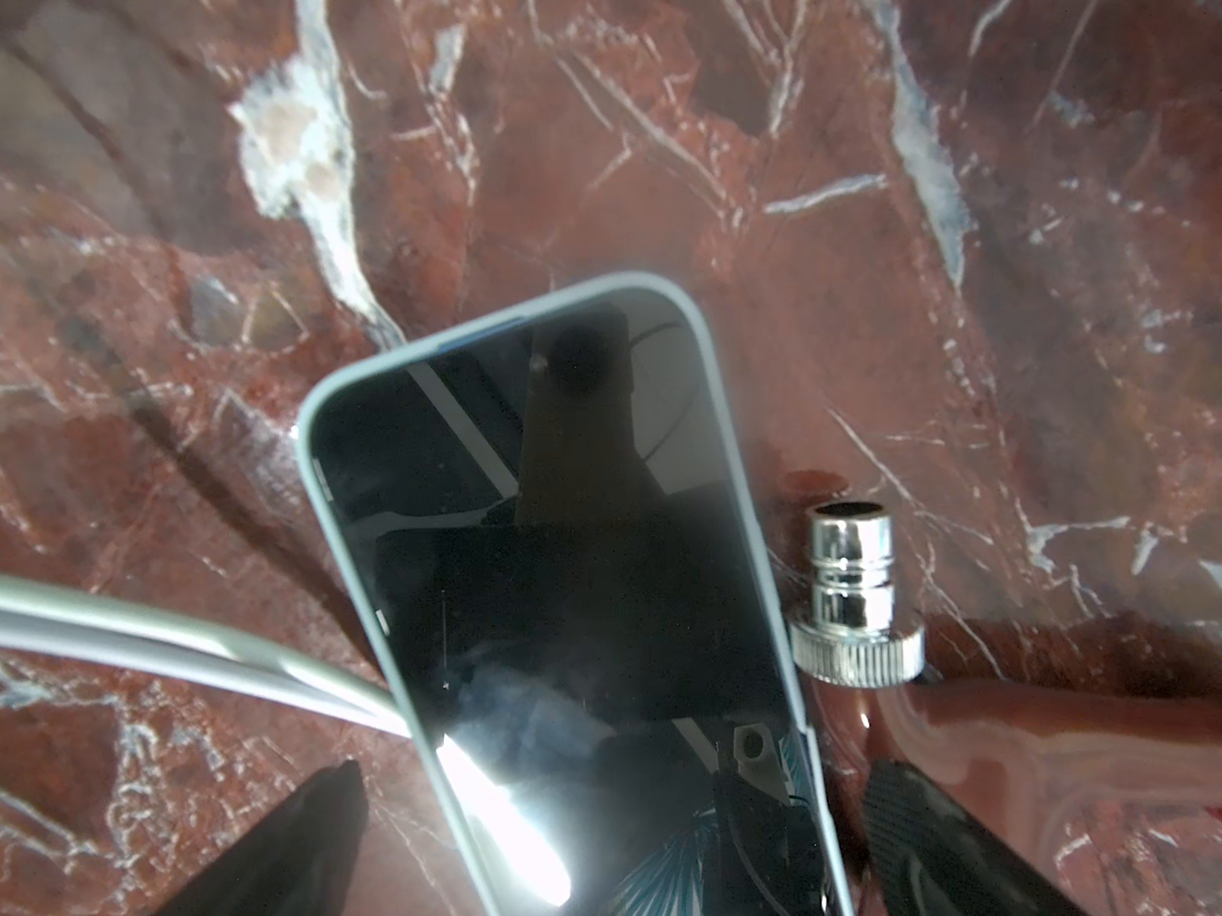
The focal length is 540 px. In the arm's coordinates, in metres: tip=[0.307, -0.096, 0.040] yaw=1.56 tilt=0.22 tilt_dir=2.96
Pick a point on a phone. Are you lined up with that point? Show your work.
Phone: at (576, 601)
Spot straight below the gripper: (610, 732)
Offset right in the image ≈ -0.006 m
Offset up in the image ≈ 0.026 m
Image right, in the arm's axes = (cos(yaw), sin(yaw)) = (cos(1.56), sin(1.56)) = (0.011, 1.000)
Image up, in the arm's axes = (-sin(yaw), cos(yaw)) = (-1.000, 0.011)
Move = offset right × image right + offset up × image up = -0.006 × (0.011, 1.000) + 0.026 × (-1.000, 0.011) = (-0.026, -0.006) m
Target = tip + move = (0.307, -0.096) + (-0.026, -0.006) = (0.281, -0.102) m
Length of the move = √((-0.026)² + (-0.006)²) = 0.027 m
Lined up (within 0.02 m)? 0.027 ≥ 0.02, so no
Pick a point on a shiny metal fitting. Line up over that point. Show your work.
Shiny metal fitting: at (848, 593)
Spot straight below the gripper: (610, 732)
Offset right in the image ≈ 0.044 m
Offset up in the image ≈ 0.028 m
Image right, in the arm's axes = (cos(yaw), sin(yaw)) = (cos(1.56), sin(1.56)) = (0.011, 1.000)
Image up, in the arm's axes = (-sin(yaw), cos(yaw)) = (-1.000, 0.011)
Move = offset right × image right + offset up × image up = 0.044 × (0.011, 1.000) + 0.028 × (-1.000, 0.011) = (-0.028, 0.044) m
Target = tip + move = (0.307, -0.096) + (-0.028, 0.044) = (0.279, -0.052) m
Length of the move = √((-0.028)² + 0.044²) = 0.052 m
Already lined up (within 0.02 m)? 0.052 ≥ 0.02, so no
